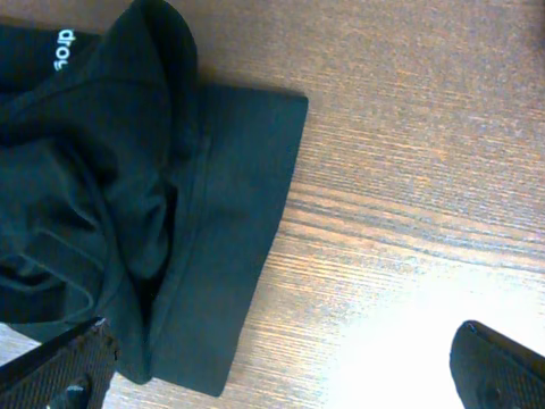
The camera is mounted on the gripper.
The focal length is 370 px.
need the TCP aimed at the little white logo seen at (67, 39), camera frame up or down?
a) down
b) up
b) up

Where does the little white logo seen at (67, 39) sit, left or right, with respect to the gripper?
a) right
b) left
b) left

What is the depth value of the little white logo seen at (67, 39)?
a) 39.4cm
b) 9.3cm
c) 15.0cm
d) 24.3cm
d) 24.3cm

